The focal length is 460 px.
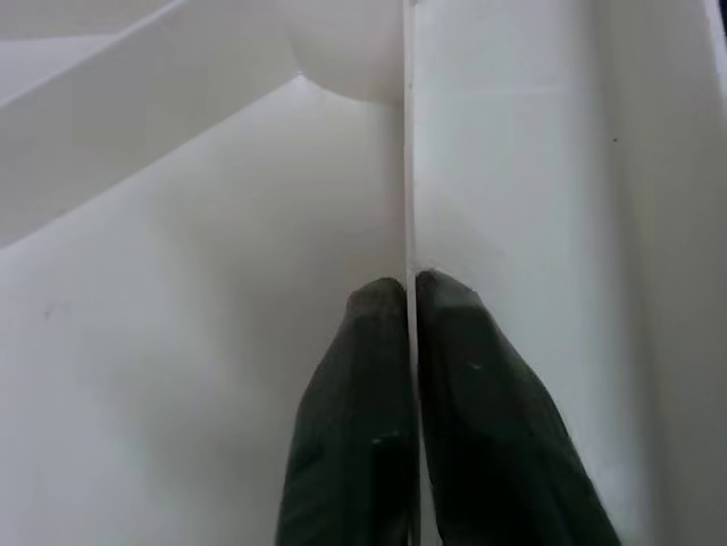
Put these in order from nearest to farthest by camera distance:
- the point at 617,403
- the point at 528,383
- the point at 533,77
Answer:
the point at 528,383, the point at 617,403, the point at 533,77

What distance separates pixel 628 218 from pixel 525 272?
27 millimetres

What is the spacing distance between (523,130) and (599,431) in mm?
76

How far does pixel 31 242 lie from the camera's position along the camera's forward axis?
14.0 centimetres

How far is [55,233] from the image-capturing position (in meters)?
0.141

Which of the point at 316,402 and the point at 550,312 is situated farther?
the point at 550,312

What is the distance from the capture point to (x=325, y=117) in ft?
0.427

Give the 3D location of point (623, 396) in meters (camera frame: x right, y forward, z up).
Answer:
(0.054, 0.095, -0.026)

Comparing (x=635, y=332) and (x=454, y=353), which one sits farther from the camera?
(x=635, y=332)

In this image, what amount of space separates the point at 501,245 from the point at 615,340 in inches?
1.30

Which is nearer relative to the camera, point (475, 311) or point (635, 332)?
point (475, 311)

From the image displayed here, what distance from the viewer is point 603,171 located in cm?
11.2

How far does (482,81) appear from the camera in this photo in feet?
0.413

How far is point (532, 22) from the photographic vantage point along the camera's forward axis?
134 mm

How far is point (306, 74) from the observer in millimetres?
134

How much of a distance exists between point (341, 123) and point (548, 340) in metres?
0.079

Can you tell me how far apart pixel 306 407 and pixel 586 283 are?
75 mm

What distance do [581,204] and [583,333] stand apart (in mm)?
32

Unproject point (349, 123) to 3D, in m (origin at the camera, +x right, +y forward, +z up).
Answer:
(-0.005, 0.128, 0.042)

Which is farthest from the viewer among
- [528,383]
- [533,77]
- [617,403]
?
[533,77]

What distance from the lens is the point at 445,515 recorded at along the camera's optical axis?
6.5 centimetres

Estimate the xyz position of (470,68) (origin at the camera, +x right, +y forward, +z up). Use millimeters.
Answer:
(29, 127, 57)

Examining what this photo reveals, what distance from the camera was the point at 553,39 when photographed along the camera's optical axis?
13.1 cm
